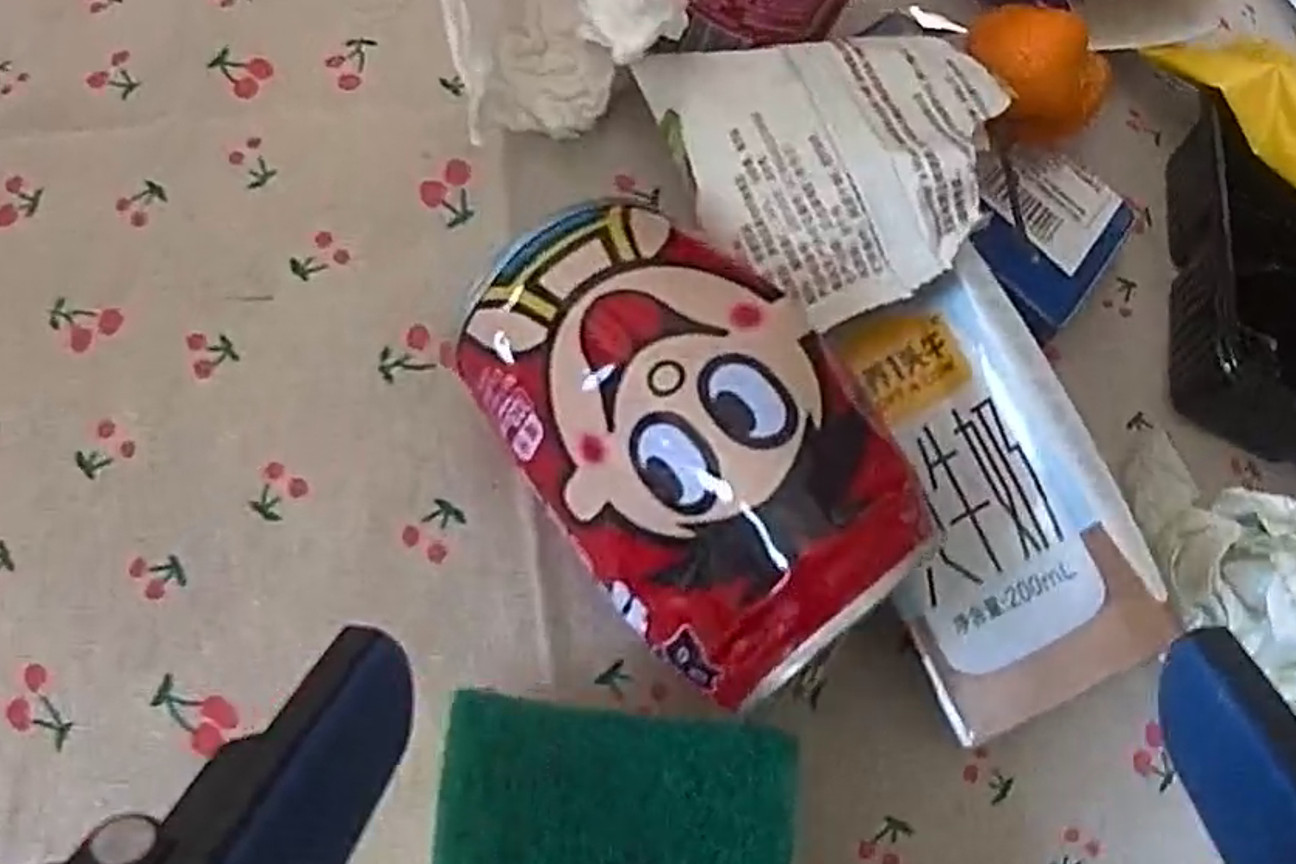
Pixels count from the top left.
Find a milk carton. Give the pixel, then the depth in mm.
988,517, 177 millimeters
